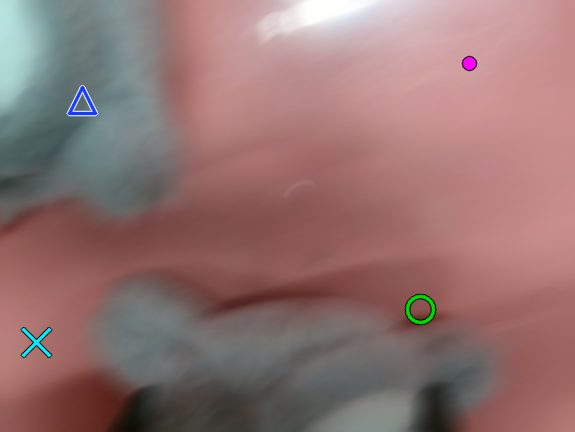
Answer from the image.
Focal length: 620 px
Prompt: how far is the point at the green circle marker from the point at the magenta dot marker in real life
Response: about 0.072 metres

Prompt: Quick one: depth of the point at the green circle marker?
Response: about 0.181 metres

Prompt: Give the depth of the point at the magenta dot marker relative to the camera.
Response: about 0.165 metres

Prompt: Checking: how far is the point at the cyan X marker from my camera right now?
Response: about 0.194 metres

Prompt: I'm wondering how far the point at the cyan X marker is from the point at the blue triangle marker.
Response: about 0.105 metres

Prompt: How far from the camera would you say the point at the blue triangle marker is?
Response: about 0.116 metres

